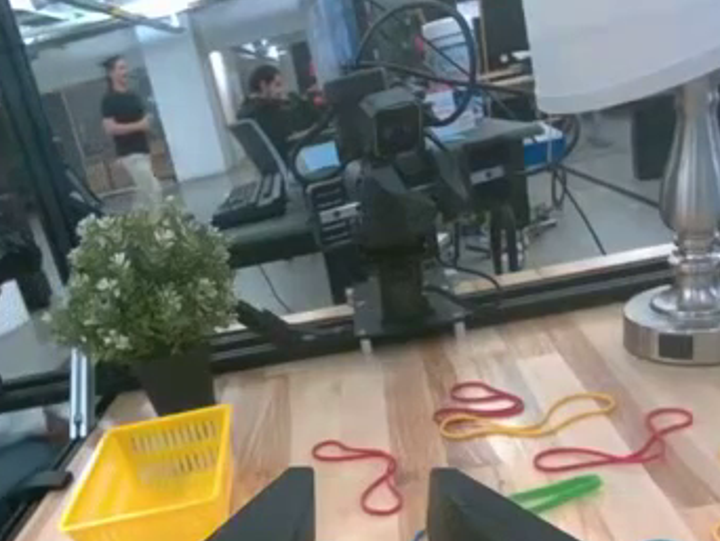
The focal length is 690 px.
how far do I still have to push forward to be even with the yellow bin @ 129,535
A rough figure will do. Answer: 30 cm
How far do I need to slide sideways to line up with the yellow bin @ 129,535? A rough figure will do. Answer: left 13 cm
